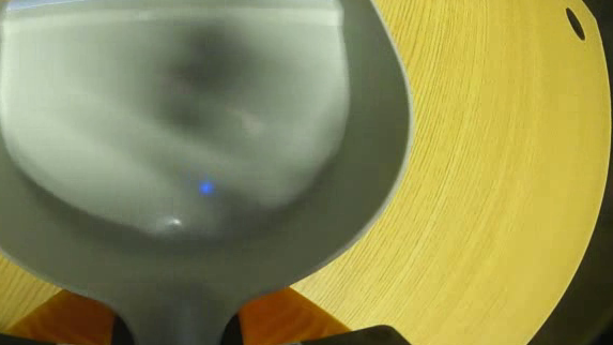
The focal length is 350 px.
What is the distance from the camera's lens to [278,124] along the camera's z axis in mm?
166

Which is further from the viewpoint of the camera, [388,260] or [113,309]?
[388,260]

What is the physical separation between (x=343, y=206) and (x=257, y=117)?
0.06 m

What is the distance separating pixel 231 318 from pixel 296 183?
0.08 m

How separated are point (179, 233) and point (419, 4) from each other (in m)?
0.27

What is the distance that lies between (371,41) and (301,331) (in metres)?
0.14

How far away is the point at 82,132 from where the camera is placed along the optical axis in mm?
132

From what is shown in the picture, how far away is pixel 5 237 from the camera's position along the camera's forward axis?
0.285ft

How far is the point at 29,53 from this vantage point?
0.385 feet

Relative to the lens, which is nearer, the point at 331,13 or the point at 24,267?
the point at 24,267

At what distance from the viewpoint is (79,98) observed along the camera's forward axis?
0.429 ft

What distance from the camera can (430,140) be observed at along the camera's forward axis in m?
0.24

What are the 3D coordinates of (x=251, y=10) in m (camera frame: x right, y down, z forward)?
(-0.023, -0.093, 0.155)

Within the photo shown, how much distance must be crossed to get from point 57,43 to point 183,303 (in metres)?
0.15

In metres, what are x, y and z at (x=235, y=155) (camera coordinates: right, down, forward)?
(-0.033, -0.009, 0.160)

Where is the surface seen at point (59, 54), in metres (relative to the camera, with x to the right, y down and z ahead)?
(-0.117, -0.064, 0.124)

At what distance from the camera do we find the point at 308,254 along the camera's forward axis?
0.13m

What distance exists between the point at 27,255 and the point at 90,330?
41mm

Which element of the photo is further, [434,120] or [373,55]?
[434,120]

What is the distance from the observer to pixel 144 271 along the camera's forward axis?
11.9 centimetres

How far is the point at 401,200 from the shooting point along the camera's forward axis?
0.23 meters

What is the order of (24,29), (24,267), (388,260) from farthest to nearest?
1. (388,260)
2. (24,29)
3. (24,267)

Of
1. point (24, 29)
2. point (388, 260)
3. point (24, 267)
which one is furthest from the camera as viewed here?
point (388, 260)
